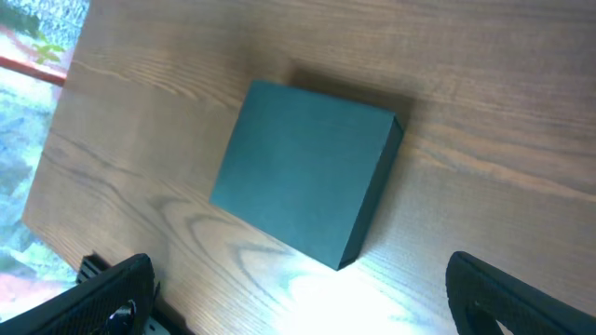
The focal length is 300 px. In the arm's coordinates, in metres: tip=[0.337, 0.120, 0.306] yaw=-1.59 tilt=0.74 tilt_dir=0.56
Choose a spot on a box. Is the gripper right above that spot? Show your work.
Box: at (304, 168)
Spot straight below the gripper: (410, 234)
Gap right in the image ≈ -0.104 m
Gap up in the image ≈ 0.077 m
Image right, in the arm's axes = (cos(yaw), sin(yaw)) = (cos(-1.59), sin(-1.59)) = (-0.019, -1.000)
Image up, in the arm's axes = (-sin(yaw), cos(yaw)) = (1.000, -0.019)
Move = gap right * image right + gap up * image up = -0.104 * (-0.019, -1.000) + 0.077 * (1.000, -0.019) = (0.079, 0.103) m
Goal = tip + move = (0.337, 0.120) + (0.079, 0.103) = (0.416, 0.223) m
Distance to move = sqrt(0.079^2 + 0.103^2) = 0.130 m
Lined up (within 0.02 m)? 0.130 >= 0.02, so no
